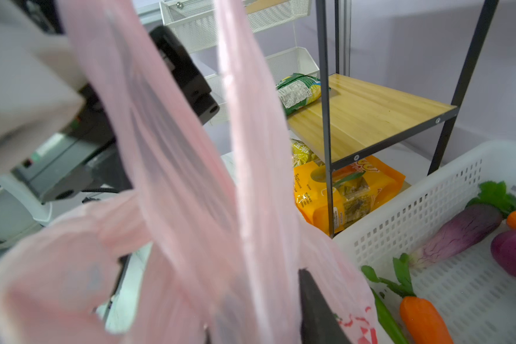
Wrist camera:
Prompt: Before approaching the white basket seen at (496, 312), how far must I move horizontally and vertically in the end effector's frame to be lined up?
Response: right: 27 centimetres, down: 16 centimetres

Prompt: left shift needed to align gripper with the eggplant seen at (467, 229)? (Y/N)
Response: N

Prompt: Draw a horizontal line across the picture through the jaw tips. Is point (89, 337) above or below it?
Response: below

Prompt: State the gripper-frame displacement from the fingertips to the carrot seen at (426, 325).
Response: right: 17 centimetres, down: 15 centimetres, forward: 6 centimetres

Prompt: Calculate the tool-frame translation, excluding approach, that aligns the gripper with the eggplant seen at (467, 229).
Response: right: 28 centimetres, down: 11 centimetres

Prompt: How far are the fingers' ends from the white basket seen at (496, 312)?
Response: approximately 33 centimetres

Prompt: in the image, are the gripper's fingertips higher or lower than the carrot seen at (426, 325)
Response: higher

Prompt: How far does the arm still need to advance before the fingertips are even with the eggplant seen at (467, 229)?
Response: approximately 15 centimetres

